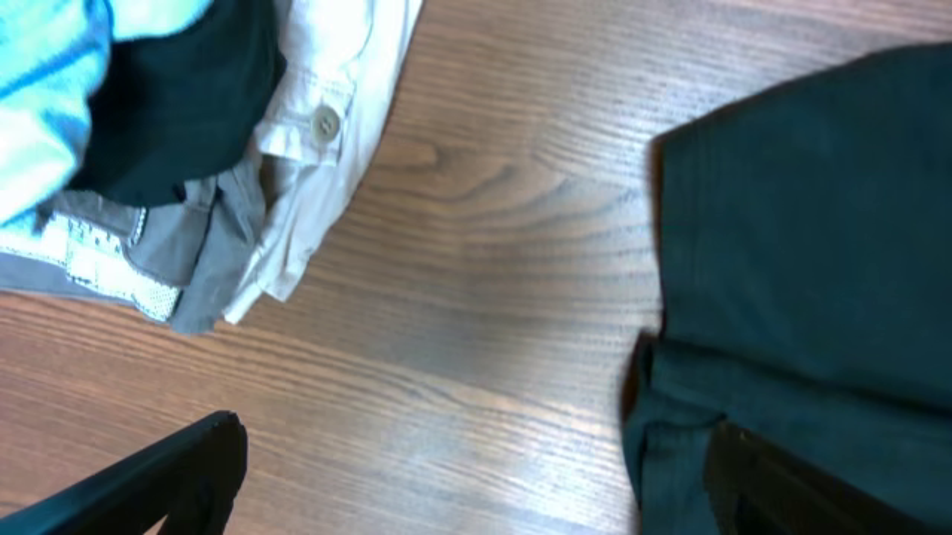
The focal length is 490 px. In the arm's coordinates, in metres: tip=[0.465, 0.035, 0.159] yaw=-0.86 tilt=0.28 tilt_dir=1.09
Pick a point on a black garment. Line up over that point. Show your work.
Black garment: pixel (183, 95)
Where the gripper would land: (509, 273)
Offset right in the image ≈ -0.105 m
Offset up in the image ≈ 0.076 m
Image right, in the arm's axes = (cos(yaw), sin(yaw)) = (cos(-0.86), sin(-0.86)) = (0.652, -0.758)
Image up, in the arm's axes = (-sin(yaw), cos(yaw)) = (0.758, 0.652)
Move = offset right × image right + offset up × image up = -0.105 × (0.652, -0.758) + 0.076 × (0.758, 0.652) = (-0.011, 0.129) m
New position = tip + move = (0.465, 0.035) + (-0.011, 0.129) = (0.454, 0.164) m
Distance to move = √((-0.011)² + 0.129²) = 0.129 m
Lined up already (within 0.02 m)? 0.129 ≥ 0.02, so no
